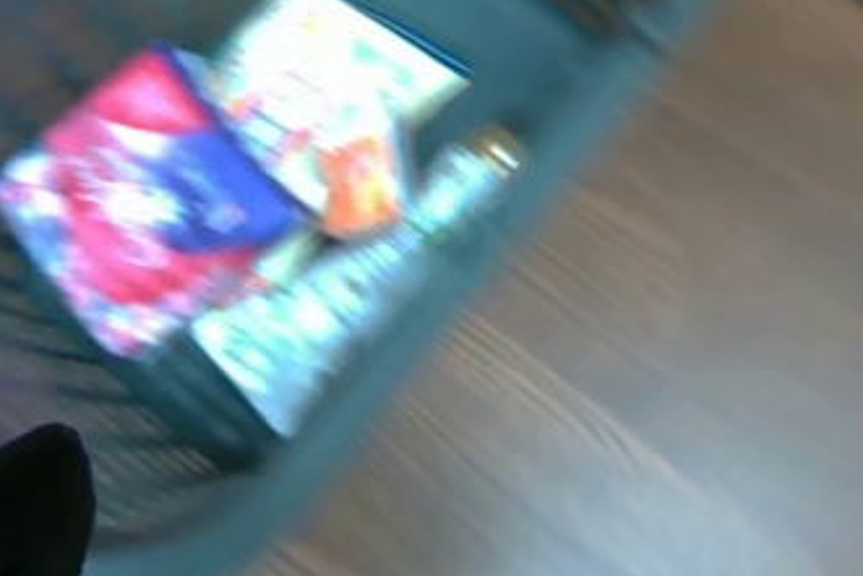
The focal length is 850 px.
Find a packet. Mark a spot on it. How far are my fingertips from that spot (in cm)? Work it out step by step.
Where the fingertips would meet: pixel (510, 474), depth ≈ 9.5 cm
Packet: pixel (147, 212), depth ≈ 44.4 cm
Ahead = object depth − fingertip depth = 44.4 − 9.5 = 34.9 cm
Right of the fingertips ≈ -19.4 cm
Down from the fingertips ≈ -1.4 cm
Total distance = √(ahead² + right² + down²) = √(34.9² + (-19.4)² + (-1.4)²) = 40.0 cm
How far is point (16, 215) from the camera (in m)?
0.445
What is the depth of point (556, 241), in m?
0.571
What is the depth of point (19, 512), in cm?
8.3
